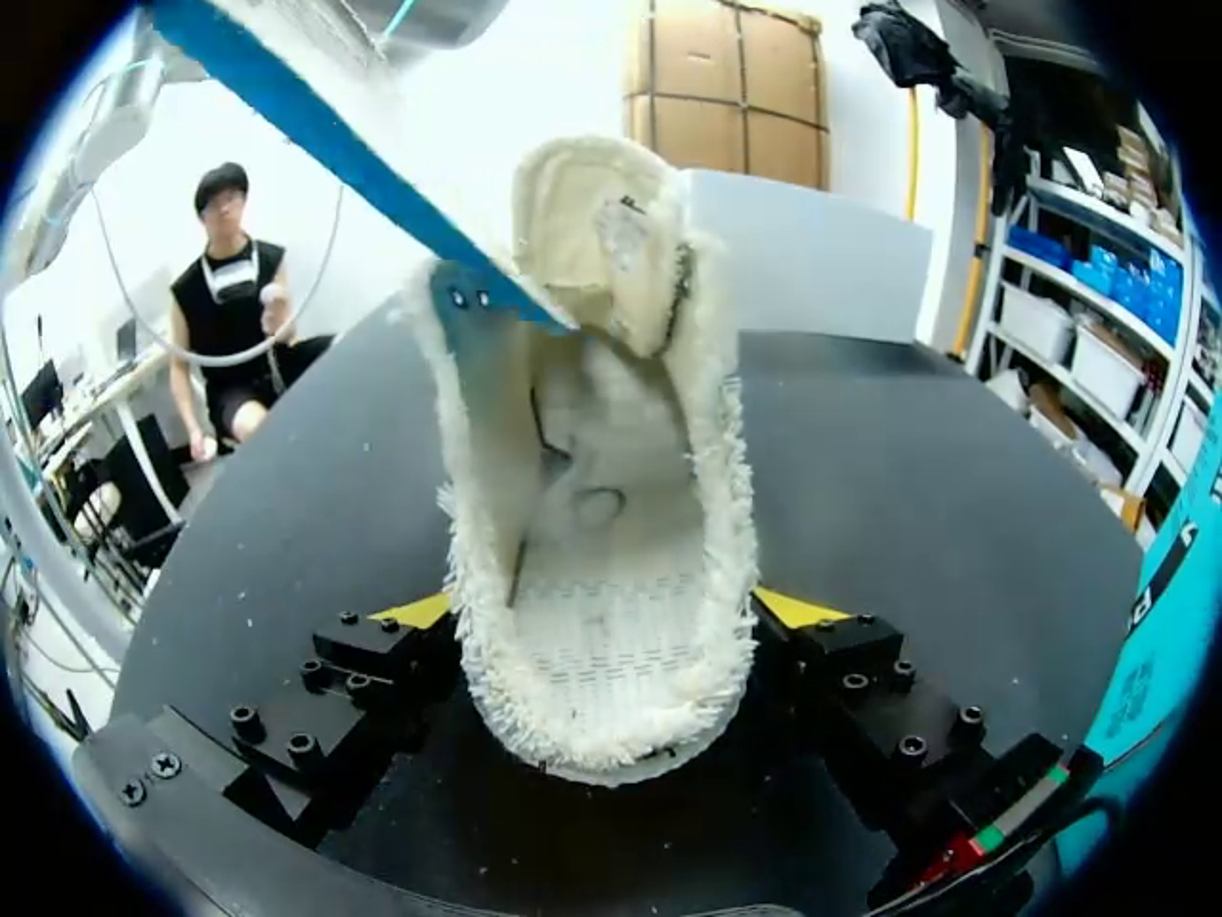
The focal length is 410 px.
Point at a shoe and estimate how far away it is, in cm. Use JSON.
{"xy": [596, 501], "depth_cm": 14.5}
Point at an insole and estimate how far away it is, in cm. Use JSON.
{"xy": [608, 593], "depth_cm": 11.3}
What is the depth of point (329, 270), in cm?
122.8
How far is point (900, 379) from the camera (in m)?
0.277
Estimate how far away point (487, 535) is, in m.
0.091
